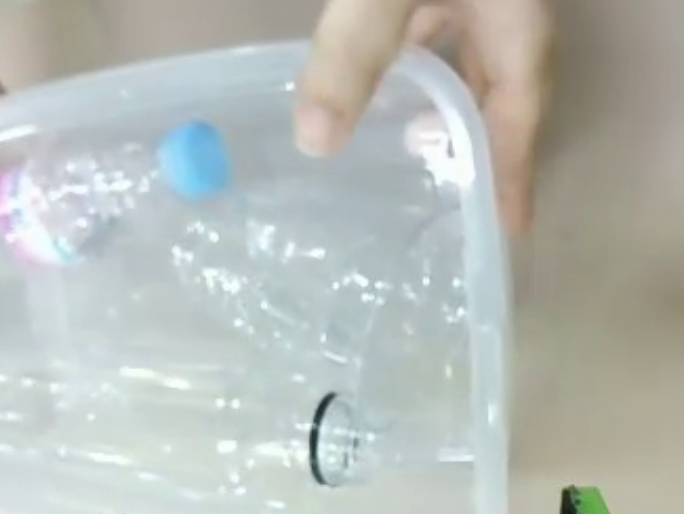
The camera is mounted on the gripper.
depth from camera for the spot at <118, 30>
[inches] 19.4 in
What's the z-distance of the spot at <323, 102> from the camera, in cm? 23.6 cm
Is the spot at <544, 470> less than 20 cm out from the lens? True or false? false
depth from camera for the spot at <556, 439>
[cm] 39.0 cm
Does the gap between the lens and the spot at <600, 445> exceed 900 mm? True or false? false
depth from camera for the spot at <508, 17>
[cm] 25.9 cm
